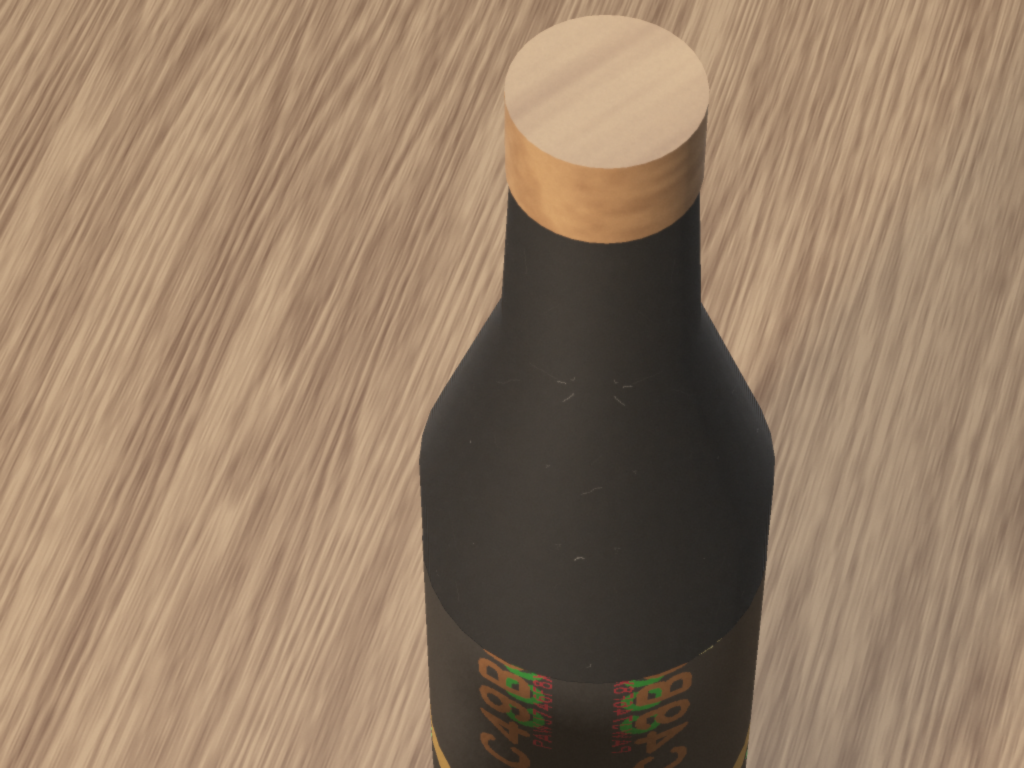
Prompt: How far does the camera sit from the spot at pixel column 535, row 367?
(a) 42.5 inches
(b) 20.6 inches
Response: b

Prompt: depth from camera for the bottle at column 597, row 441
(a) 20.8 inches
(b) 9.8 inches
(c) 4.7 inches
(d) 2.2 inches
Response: a

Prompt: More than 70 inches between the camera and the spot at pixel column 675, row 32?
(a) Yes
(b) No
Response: b

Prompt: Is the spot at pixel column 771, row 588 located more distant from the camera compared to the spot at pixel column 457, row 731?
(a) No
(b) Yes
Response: b

